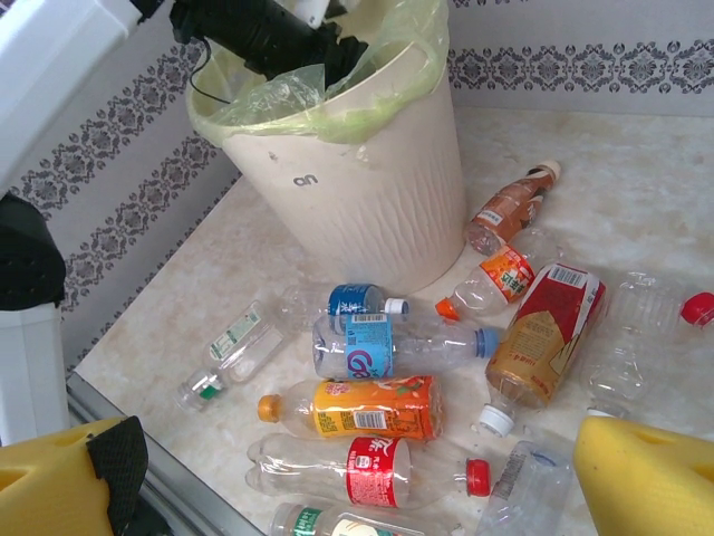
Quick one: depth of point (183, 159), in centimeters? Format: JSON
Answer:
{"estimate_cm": 85.0}
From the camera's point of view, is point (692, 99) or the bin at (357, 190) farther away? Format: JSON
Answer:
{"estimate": "point (692, 99)"}
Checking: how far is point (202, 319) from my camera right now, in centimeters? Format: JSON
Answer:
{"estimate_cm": 68.1}
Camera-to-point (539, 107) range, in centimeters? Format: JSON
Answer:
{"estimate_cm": 69.3}
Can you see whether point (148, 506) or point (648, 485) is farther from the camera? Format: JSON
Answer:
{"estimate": "point (148, 506)"}
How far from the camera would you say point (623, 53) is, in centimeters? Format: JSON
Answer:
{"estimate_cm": 56.9}
